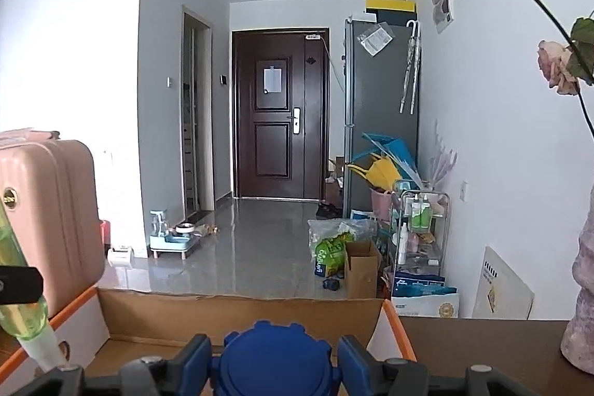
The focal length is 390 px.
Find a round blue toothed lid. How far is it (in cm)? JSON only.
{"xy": [277, 389], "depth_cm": 11.2}
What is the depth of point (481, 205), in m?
1.379
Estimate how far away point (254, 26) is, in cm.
413.2
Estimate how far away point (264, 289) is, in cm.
243.8
